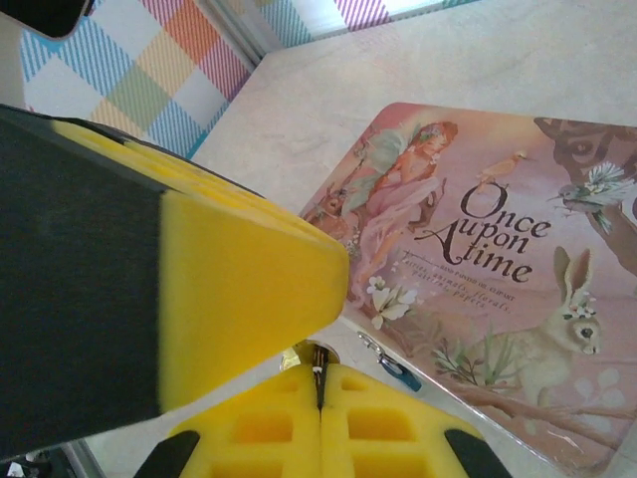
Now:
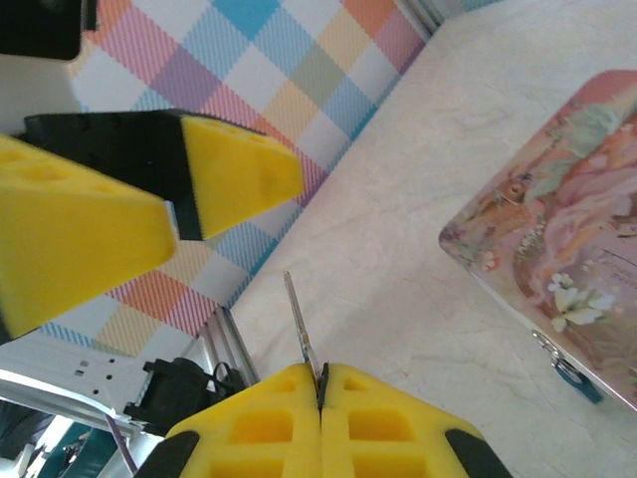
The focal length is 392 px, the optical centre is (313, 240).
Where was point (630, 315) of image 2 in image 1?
[428, 304]
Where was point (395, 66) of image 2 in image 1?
[223, 93]
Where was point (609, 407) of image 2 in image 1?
[424, 391]
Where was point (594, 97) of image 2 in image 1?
[387, 123]
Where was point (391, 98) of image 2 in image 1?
[221, 123]
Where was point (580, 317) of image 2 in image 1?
[393, 313]
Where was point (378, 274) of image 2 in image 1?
hidden
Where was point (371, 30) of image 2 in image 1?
[196, 56]
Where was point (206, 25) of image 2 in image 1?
out of view
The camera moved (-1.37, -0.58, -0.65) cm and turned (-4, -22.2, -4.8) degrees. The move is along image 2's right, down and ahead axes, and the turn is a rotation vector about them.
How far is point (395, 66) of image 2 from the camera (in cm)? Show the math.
Same point in image 1: (223, 93)
Lens distortion: small
Without the rotation = (223, 93) rotated by (4, 22.2, 4.8) degrees = (391, 61)
Disparity in y = 61 - 66 = -5 px, too small to triangulate
Depth ≈ 80.9 cm
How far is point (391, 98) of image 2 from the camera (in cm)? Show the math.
Same point in image 1: (221, 123)
Lens distortion: small
Without the rotation = (221, 123) rotated by (4, 22.2, 4.8) degrees = (386, 93)
Disparity in x = 386 - 391 = -5 px, too small to triangulate
Depth ≈ 73.3 cm
